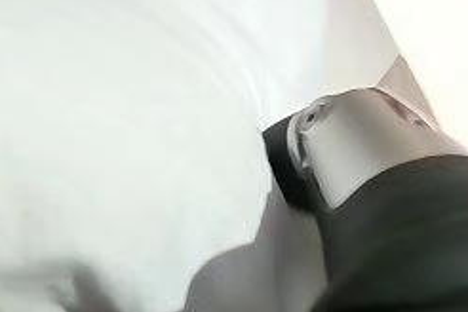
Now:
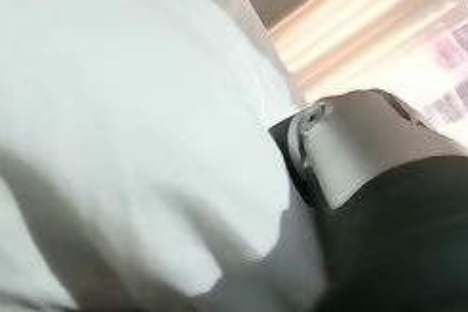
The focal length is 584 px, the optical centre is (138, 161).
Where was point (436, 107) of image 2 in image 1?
out of view
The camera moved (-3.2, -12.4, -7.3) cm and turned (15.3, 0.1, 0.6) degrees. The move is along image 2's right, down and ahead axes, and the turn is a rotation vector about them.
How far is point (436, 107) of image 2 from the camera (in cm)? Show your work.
Match in image 1: out of view, so can't triangulate
Depth: about 245.5 cm
